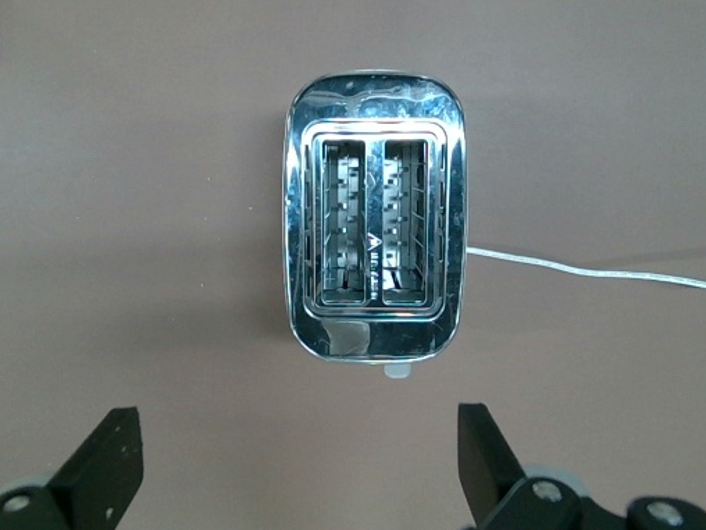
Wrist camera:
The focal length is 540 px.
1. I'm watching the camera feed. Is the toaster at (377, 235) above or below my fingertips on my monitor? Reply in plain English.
In the 2D image, the toaster at (377, 235) is above the fingertips.
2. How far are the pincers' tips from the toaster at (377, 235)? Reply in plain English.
The Euclidean distance from the gripper fingertips to the toaster at (377, 235) is 298 mm.
